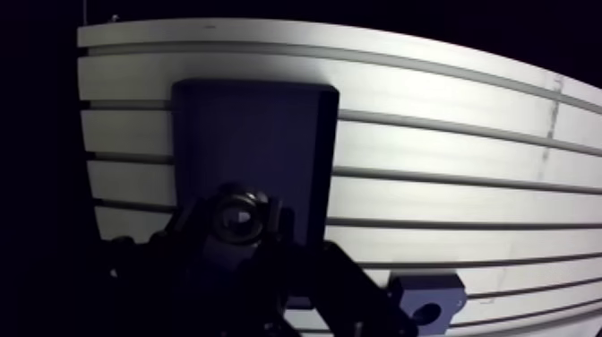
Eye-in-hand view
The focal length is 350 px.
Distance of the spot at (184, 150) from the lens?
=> about 10.9 inches
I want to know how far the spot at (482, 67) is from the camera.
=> about 10.4 inches
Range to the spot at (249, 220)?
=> about 7.1 inches
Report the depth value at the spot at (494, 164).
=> about 11.7 inches
